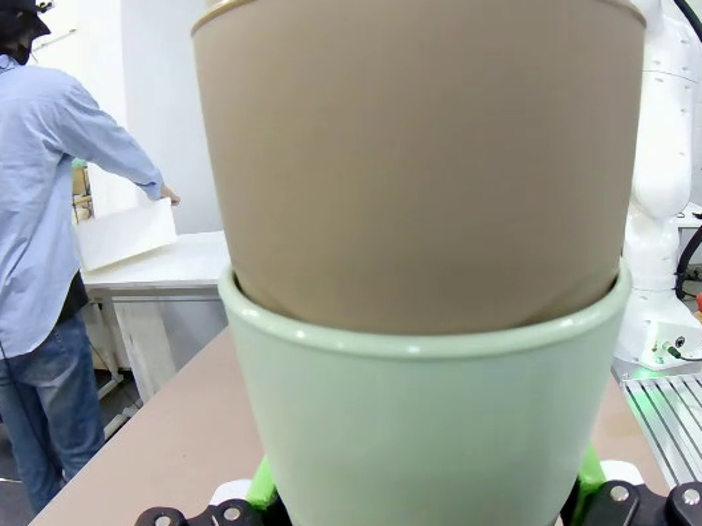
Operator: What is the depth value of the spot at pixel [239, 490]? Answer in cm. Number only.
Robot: 10.6
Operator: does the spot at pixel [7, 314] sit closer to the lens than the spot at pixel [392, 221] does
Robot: no
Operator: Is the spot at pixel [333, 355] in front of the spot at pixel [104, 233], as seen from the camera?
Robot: yes
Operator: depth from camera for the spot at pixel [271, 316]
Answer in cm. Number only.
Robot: 7.0
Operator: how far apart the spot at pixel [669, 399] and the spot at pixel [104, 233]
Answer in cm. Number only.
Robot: 151.8
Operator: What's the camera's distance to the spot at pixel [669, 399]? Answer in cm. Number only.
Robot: 67.0
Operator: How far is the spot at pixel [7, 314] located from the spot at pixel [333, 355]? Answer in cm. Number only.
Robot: 110.9
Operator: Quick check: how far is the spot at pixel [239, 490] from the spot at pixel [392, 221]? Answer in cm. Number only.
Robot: 8.3
